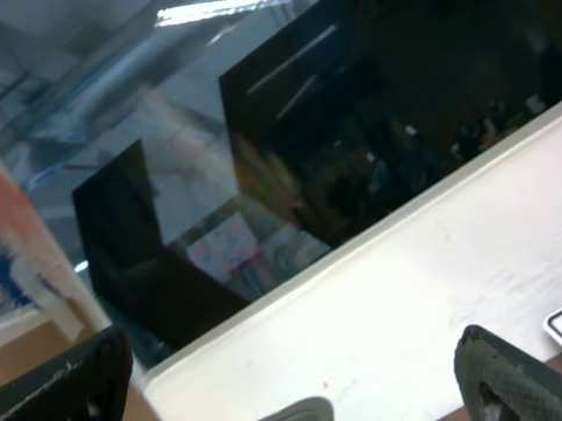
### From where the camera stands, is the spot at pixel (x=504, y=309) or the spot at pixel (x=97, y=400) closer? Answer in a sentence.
Pretty sure it's the spot at pixel (x=97, y=400).

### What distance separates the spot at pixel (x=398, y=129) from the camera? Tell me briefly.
Looks like 71.5 centimetres.

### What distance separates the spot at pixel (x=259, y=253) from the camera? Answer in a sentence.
The depth is 77.0 centimetres.

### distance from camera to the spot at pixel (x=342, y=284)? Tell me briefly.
Estimated at 72.3 centimetres.

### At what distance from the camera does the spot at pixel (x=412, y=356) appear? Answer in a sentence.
That's 71.1 centimetres.

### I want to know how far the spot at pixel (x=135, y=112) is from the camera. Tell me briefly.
Close to 79.1 centimetres.

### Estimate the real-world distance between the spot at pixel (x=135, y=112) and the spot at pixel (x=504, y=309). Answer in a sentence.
I'd say 81.3 centimetres.

